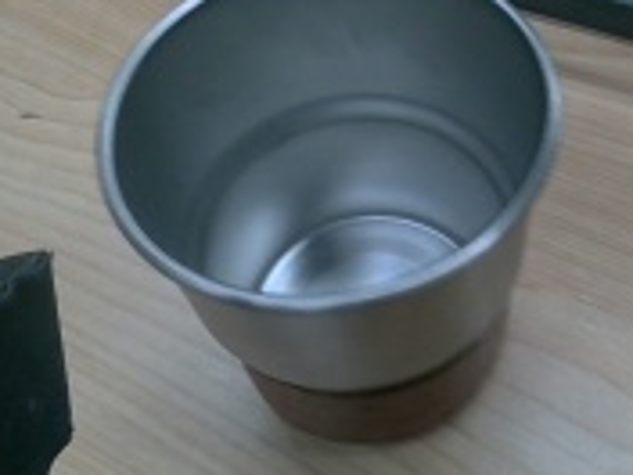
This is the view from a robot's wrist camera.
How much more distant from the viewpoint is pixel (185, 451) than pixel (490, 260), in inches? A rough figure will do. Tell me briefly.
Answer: The difference in camera distance, pixel (185, 451) minus pixel (490, 260), is 3 inches.
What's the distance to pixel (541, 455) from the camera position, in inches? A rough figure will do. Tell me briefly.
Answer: Pixel (541, 455) lies at roughly 7 inches from the camera.
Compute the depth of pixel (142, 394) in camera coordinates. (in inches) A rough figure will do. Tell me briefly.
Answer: Pixel (142, 394) lies at roughly 8 inches from the camera.
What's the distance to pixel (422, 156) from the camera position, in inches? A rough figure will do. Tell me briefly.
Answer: Relative to the camera, pixel (422, 156) sits at a depth of 7 inches.
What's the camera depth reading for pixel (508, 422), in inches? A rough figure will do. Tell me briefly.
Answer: Pixel (508, 422) lies at roughly 7 inches from the camera.
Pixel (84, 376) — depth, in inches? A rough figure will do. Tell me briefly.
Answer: The estimated depth of pixel (84, 376) from the camera is 8 inches.
